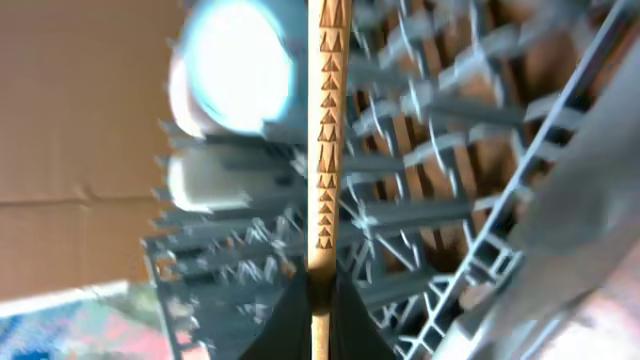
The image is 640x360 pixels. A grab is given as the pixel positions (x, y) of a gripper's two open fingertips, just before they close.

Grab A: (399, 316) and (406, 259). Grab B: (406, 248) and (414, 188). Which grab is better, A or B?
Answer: B

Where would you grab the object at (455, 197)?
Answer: [[399, 176], [414, 259]]

